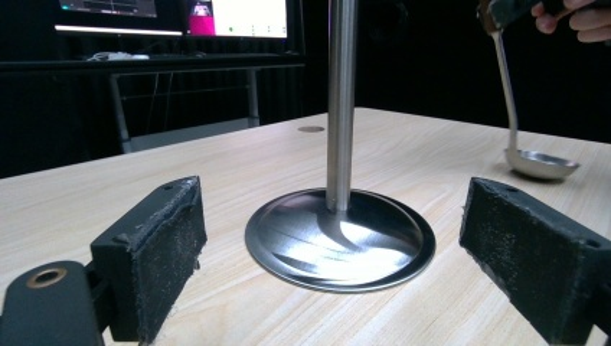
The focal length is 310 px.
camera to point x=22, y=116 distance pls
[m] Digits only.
0.951
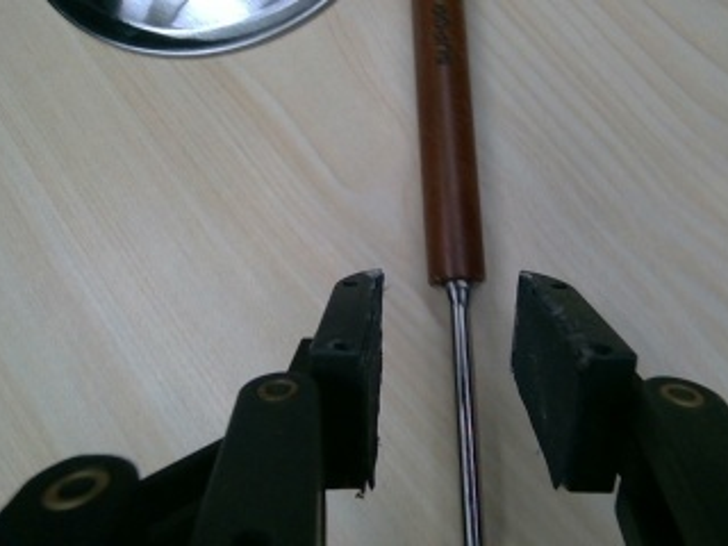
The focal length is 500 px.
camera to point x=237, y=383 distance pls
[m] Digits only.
0.161
